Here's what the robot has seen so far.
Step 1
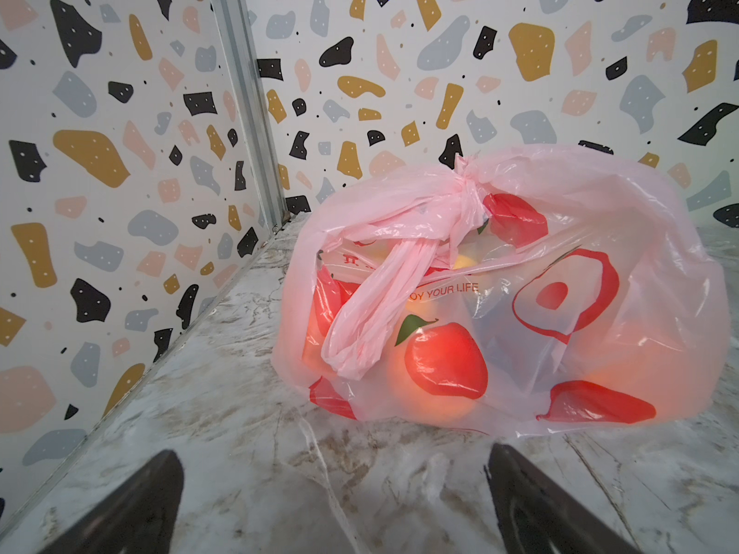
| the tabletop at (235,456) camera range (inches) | 8.0 |
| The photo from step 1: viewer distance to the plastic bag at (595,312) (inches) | 7.8 |
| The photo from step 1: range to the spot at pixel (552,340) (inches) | 7.6 |
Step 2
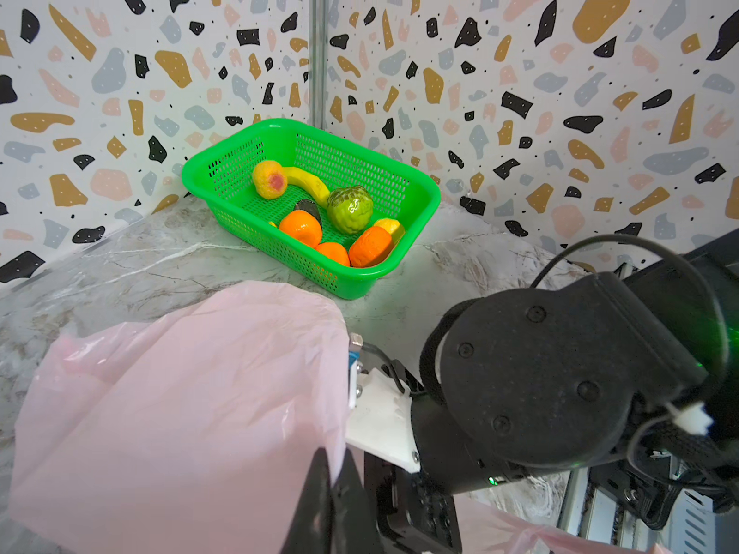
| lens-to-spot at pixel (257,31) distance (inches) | 23.2 |
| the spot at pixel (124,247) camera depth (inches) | 18.6 |
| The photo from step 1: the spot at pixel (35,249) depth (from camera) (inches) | 8.9 |
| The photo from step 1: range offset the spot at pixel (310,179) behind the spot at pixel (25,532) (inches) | 14.1 |
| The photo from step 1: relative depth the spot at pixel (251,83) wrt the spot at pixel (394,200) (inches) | 8.5 |
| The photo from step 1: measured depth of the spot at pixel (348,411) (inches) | 8.5 |
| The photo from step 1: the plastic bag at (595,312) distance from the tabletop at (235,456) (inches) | 9.6 |
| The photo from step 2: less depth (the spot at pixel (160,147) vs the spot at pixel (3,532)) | spot at pixel (3,532) |
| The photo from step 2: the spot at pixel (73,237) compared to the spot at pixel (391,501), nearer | spot at pixel (391,501) |
